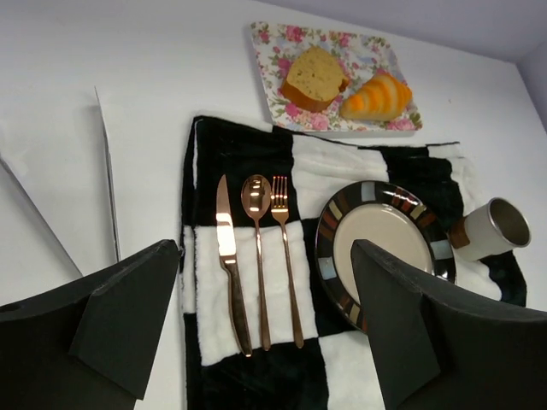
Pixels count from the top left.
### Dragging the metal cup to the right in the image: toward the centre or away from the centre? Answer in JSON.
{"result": "away from the centre"}

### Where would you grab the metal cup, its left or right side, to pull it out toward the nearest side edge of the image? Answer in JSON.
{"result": "right"}

